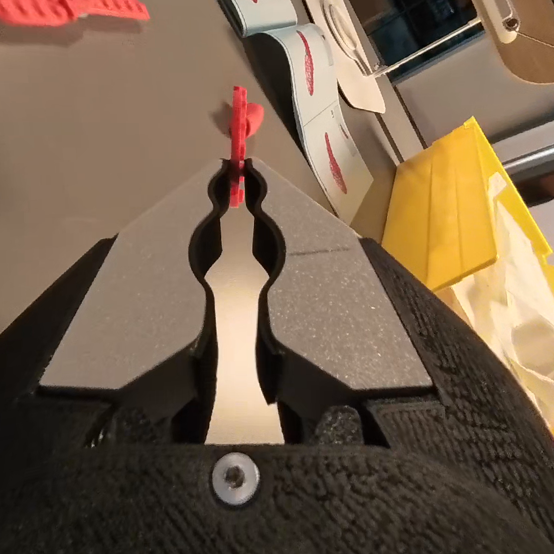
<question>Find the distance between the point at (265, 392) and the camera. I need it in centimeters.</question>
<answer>21.5cm</answer>
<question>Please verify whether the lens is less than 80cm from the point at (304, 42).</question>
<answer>yes</answer>
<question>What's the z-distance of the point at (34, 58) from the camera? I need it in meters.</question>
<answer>0.144m</answer>
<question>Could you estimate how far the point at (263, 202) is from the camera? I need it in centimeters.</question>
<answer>10.7cm</answer>
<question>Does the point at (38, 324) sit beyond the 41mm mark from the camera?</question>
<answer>yes</answer>
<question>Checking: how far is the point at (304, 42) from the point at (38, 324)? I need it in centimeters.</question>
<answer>32.8cm</answer>
